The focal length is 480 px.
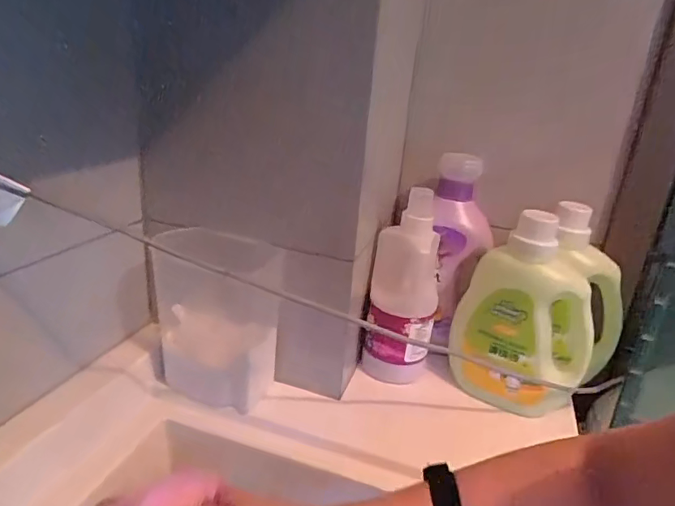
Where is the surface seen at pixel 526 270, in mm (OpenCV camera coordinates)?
(247, 23, 631)

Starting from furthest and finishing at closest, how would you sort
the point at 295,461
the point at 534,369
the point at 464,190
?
the point at 464,190
the point at 534,369
the point at 295,461

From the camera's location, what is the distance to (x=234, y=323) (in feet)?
2.212

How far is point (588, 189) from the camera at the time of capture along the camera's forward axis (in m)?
0.997

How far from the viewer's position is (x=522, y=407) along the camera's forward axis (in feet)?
2.187

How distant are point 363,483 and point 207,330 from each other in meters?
0.289

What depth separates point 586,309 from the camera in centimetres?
62.5

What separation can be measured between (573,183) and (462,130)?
0.451 m

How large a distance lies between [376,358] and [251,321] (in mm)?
192

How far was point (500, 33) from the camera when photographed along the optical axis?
39.7cm

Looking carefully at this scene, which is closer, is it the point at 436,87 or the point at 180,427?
the point at 436,87

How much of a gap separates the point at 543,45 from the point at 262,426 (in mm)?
560

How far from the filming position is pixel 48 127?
59.2 cm

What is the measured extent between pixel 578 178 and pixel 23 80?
0.930 metres

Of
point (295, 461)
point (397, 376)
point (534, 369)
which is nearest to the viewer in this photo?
point (295, 461)

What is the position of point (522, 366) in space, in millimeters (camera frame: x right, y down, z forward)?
(249, 154, 650)

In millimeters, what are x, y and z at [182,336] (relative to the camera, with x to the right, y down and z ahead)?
(-216, 116, 677)

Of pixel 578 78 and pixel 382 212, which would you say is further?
pixel 382 212

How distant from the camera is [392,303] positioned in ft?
2.378

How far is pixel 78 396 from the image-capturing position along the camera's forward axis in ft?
1.949

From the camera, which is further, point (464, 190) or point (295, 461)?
point (464, 190)

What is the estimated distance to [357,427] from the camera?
0.633m

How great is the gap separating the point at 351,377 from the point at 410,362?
99mm
